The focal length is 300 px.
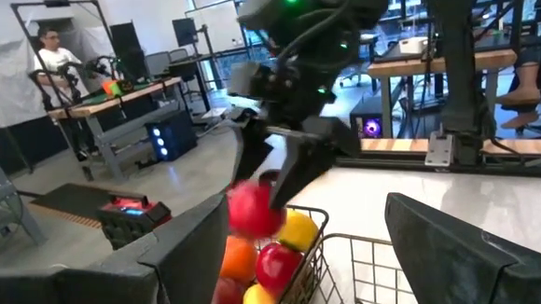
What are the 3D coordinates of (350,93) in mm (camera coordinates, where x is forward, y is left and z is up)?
(4433, -1179, 860)

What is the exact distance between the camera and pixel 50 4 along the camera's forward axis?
3.465 metres

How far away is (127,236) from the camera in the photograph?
75.56 inches

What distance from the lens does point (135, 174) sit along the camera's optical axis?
3.439 metres

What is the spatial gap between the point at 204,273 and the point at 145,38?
5515mm

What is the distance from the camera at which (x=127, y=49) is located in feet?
12.169

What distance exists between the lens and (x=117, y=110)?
3404 millimetres

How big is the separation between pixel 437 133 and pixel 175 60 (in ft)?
14.315

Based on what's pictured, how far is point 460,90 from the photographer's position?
571 millimetres

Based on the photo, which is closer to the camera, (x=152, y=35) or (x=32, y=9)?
(x=32, y=9)

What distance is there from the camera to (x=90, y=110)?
2990mm

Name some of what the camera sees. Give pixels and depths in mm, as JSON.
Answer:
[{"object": "red fruit", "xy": [256, 209], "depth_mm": 299}]

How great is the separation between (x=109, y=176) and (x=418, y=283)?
3965 millimetres

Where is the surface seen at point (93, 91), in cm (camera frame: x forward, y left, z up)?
(354.4, 204.8, 69.7)

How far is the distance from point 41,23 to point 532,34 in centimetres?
468.1

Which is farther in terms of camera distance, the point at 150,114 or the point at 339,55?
the point at 150,114

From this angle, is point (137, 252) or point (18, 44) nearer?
point (137, 252)

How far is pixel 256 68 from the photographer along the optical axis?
295 mm
